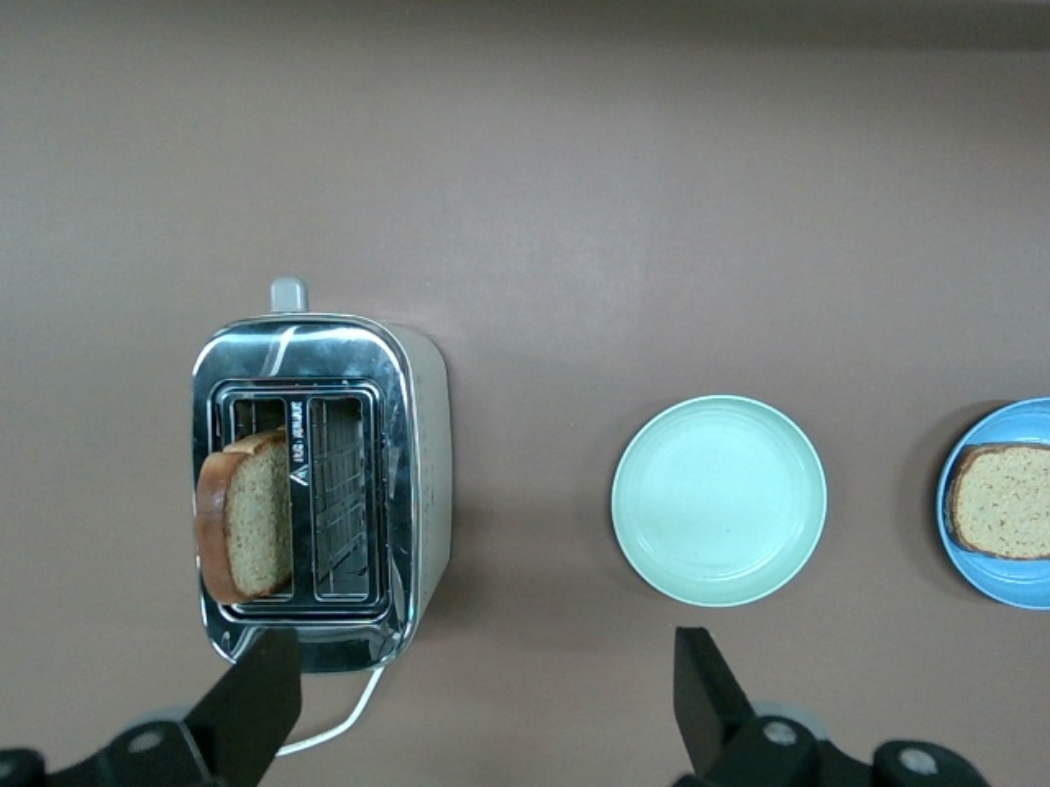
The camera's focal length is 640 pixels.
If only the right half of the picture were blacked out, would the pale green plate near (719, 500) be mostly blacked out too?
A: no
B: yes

B

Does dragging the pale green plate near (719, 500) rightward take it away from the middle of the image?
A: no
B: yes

B

